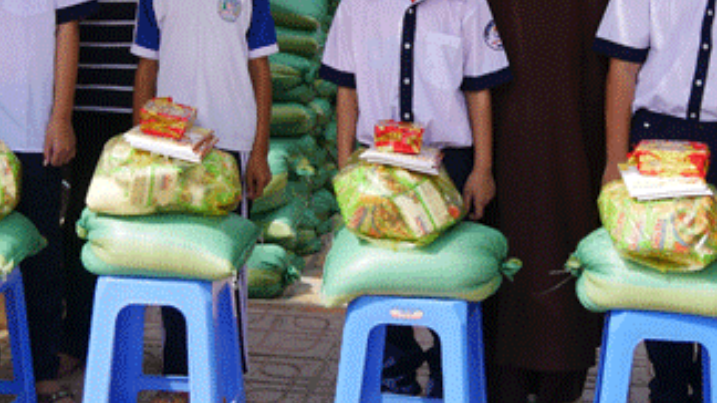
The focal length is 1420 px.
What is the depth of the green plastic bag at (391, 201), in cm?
308.2
